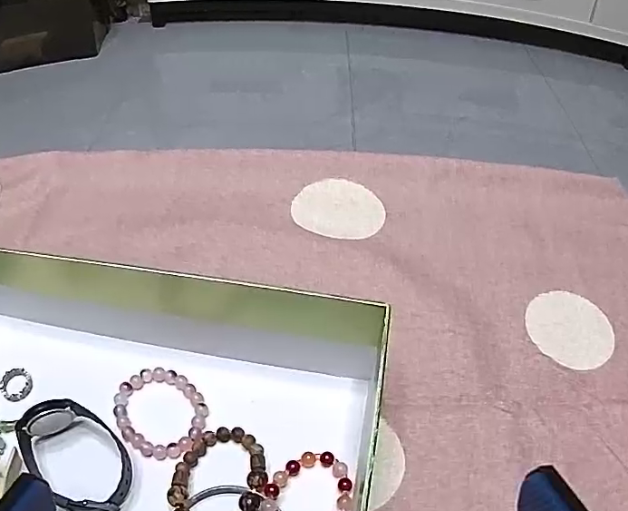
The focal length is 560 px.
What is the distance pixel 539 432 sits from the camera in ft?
1.01

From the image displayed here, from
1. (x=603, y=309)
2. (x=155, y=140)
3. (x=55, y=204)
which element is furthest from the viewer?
(x=155, y=140)

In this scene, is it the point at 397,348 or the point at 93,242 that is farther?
the point at 93,242

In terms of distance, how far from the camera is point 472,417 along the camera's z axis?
1.031 ft

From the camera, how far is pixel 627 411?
0.32 meters

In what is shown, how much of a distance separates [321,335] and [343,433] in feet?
0.19

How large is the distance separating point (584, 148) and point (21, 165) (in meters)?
1.32

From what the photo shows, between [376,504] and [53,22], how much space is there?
166.7 cm

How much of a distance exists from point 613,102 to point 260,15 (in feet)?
3.77

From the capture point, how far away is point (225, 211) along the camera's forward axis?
431mm

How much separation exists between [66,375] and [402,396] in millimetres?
208

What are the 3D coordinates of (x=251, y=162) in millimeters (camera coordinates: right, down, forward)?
(-52, -78, 462)

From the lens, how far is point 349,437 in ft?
0.99

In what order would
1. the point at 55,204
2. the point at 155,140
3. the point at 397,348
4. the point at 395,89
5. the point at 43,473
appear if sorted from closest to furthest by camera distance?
the point at 43,473
the point at 397,348
the point at 55,204
the point at 155,140
the point at 395,89

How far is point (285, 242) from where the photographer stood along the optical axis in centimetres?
40.6

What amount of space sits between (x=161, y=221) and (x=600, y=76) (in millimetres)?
1729

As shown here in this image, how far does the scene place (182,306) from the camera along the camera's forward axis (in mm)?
301

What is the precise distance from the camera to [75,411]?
0.28 meters

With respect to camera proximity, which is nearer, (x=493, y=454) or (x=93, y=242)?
(x=493, y=454)

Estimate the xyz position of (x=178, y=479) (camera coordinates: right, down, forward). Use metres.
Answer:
(-0.070, 0.116, 0.268)

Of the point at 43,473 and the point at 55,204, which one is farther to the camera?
the point at 55,204

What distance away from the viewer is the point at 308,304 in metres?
0.28

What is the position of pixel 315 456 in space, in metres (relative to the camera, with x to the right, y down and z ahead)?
(0.001, 0.108, 0.289)
